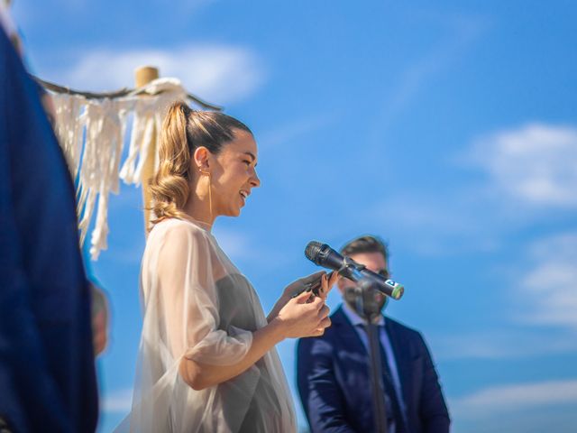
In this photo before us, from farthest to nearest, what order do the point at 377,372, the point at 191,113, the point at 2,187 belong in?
the point at 191,113, the point at 377,372, the point at 2,187

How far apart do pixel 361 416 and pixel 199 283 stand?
5.80 feet

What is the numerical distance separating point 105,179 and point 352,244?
162 centimetres

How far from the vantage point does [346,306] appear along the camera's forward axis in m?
4.26

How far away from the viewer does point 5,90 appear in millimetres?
1485

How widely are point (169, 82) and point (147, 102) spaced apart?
0.63 feet

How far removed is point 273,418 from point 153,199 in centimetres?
84

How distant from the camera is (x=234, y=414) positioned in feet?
8.07

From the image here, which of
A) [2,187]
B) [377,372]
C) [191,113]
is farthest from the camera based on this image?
[191,113]

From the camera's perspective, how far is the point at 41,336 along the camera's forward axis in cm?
141

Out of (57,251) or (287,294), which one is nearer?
(57,251)

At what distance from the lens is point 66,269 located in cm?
145

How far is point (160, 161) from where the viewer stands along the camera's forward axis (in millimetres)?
2863

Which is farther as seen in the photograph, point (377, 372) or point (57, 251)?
point (377, 372)

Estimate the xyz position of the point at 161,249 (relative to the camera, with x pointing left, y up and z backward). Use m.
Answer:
(0.39, -0.10, -2.54)

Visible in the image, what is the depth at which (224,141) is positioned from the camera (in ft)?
9.14

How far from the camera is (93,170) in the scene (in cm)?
506

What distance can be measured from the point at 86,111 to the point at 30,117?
3755 millimetres

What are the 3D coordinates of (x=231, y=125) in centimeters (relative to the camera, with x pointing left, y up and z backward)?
(20, 31, -283)

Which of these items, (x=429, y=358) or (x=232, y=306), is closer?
(x=232, y=306)

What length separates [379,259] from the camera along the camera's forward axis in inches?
178

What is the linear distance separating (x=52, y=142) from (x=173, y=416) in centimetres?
119

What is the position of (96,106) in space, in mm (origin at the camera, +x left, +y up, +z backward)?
(1210, 692, -5176)
